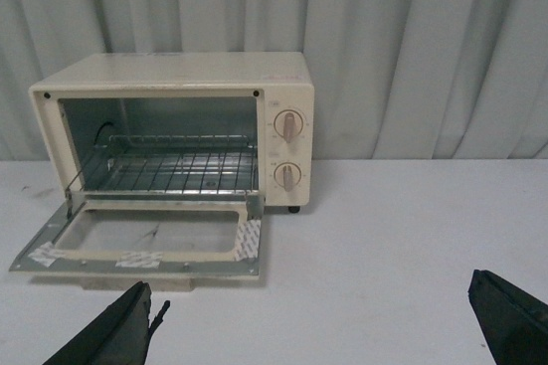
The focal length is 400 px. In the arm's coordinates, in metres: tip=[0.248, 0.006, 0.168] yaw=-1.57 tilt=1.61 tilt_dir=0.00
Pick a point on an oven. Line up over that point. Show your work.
Oven: at (282, 83)
Going straight down, the gripper lands: below the picture
Error right in the picture ≈ 0.016 m
Error up in the picture ≈ 0.421 m
Picture right, in the arm's axes = (cos(yaw), sin(yaw)) = (cos(-1.57), sin(-1.57)) = (0.001, -1.000)
Picture up, in the arm's axes = (-sin(yaw), cos(yaw)) = (1.000, 0.001)
Move = error right × picture right + error up × picture up = 0.016 × (0.001, -1.000) + 0.421 × (1.000, 0.001) = (0.421, -0.016) m
Goal = tip + move = (0.248, 0.006) + (0.421, -0.016) = (0.669, -0.010) m
Length of the move = √(0.421² + (-0.016)²) = 0.421 m
Already lined up (within 0.02 m)? 0.421 ≥ 0.02, so no
